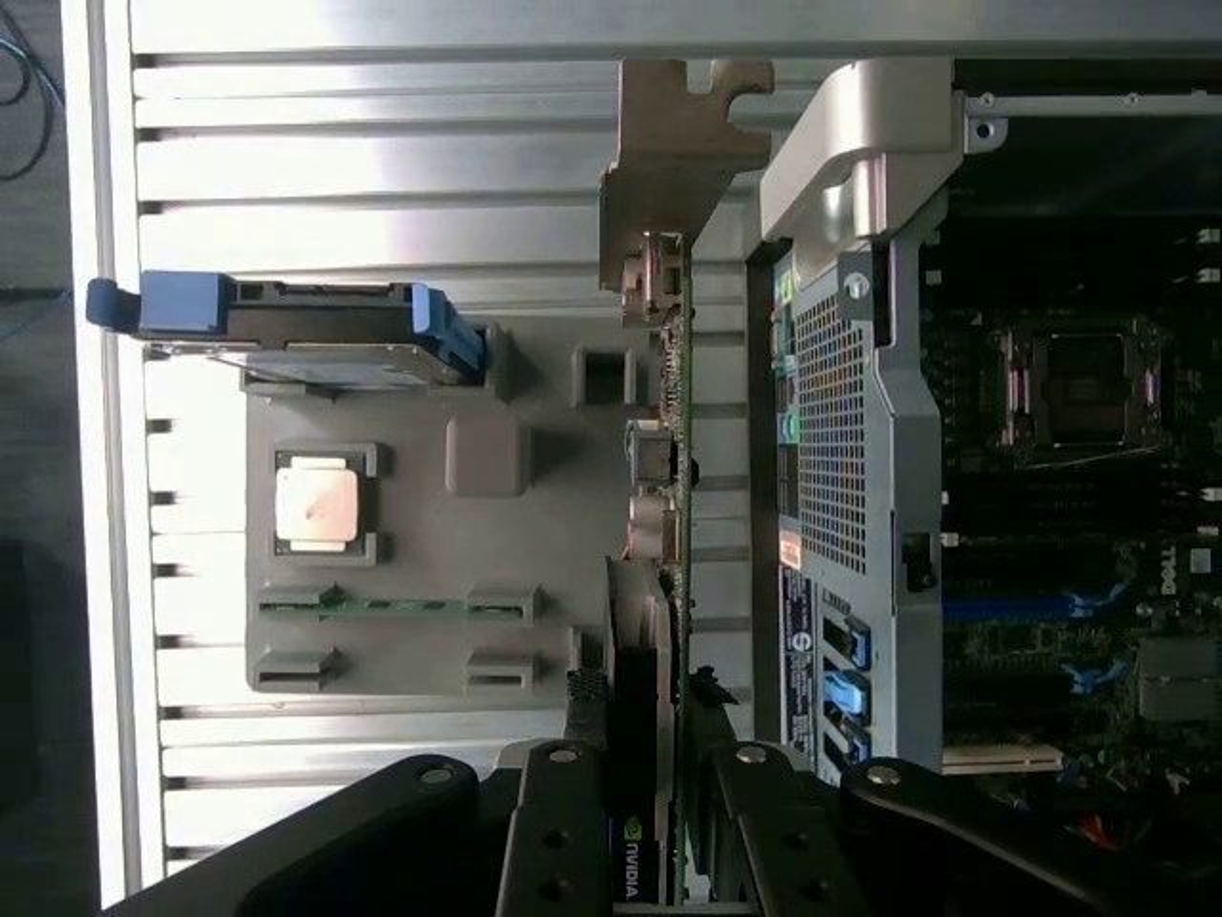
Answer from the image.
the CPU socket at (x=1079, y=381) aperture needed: 8.5 cm
